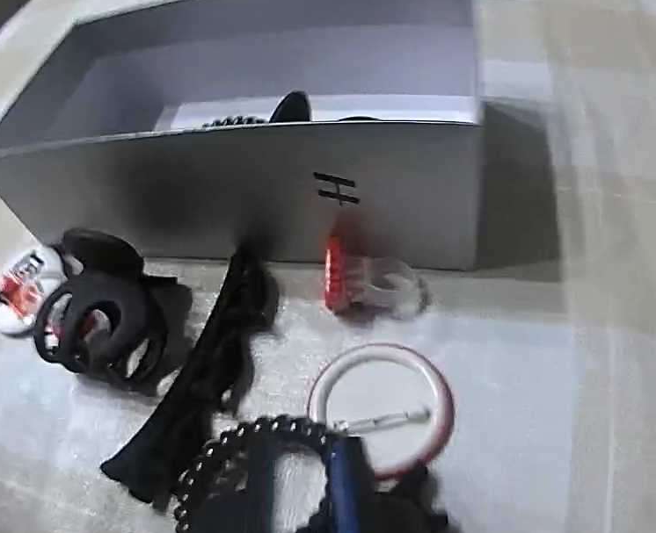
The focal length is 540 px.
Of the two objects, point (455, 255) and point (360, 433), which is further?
point (455, 255)

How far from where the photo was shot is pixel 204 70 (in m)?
0.246

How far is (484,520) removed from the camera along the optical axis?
0.441 feet

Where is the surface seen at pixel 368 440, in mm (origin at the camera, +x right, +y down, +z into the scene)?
(12, 51, 153)

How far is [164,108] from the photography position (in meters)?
0.267

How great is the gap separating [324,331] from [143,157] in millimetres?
82

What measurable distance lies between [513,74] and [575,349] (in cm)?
14.7

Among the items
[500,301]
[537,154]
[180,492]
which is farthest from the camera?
[537,154]

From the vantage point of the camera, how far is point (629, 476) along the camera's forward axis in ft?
0.435

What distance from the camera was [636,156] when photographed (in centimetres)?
20.1

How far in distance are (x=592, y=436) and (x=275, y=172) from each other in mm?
124

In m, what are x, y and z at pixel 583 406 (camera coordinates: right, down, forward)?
(0.078, 0.041, 0.148)

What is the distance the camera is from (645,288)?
0.166m

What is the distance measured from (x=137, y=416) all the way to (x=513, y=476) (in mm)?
123

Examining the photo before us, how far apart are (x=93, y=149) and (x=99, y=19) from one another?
105 millimetres

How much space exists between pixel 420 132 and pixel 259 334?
0.087 metres

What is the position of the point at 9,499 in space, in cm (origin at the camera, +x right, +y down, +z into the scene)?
(-11.5, 8.2, 15.8)

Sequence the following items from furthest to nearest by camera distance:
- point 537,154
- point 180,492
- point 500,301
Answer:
point 537,154 > point 500,301 > point 180,492

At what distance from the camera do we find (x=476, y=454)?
0.146 m

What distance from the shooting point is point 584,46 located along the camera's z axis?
9.87 inches

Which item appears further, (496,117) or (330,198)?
(496,117)

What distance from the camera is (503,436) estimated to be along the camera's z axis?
147 millimetres

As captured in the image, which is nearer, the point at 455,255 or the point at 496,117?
the point at 455,255
